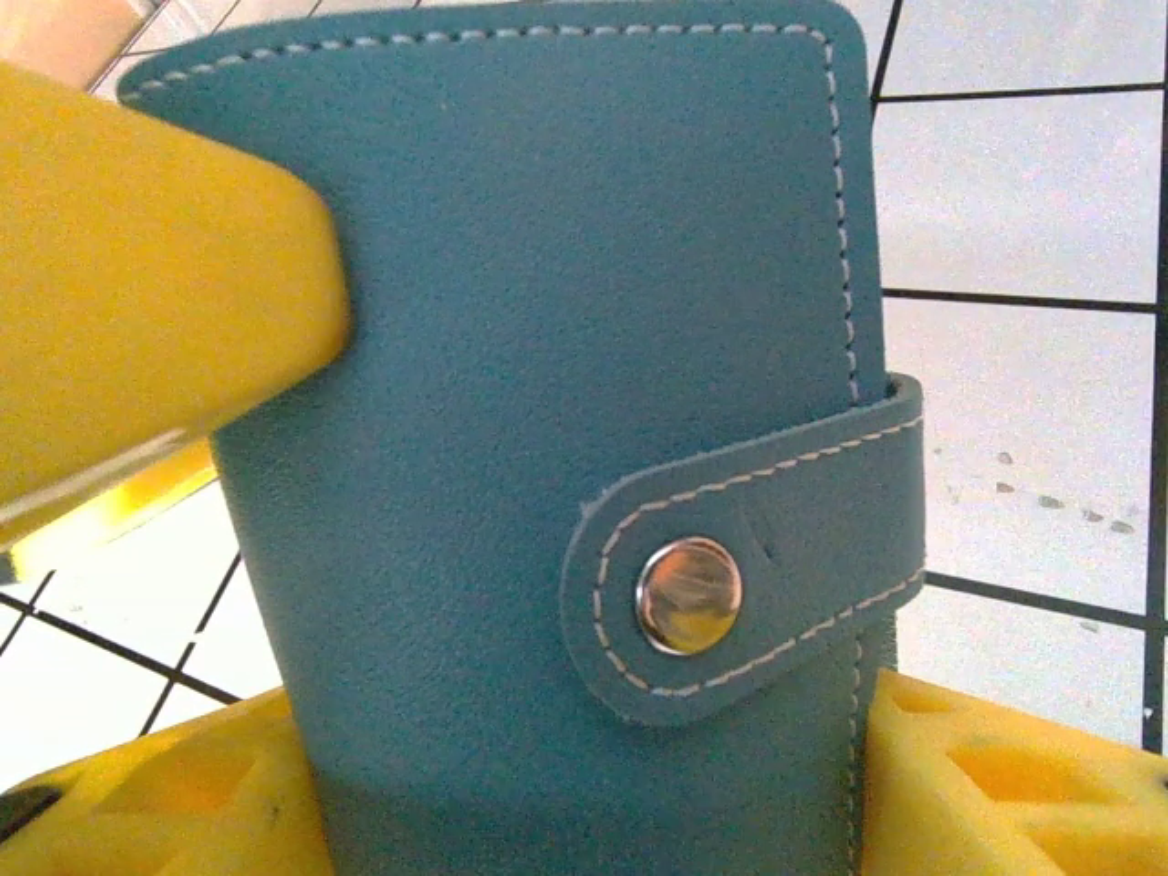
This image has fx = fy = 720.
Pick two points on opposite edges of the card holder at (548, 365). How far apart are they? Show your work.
Actual size: about 7.1 cm
Edges: (229, 503), (920, 389)
Size in pixels = sqrt((920 - 229)^2 + (503 - 389)^2) = 700 px
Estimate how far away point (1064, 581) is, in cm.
19.1
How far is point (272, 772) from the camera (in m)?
0.067
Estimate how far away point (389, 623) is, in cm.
6.4
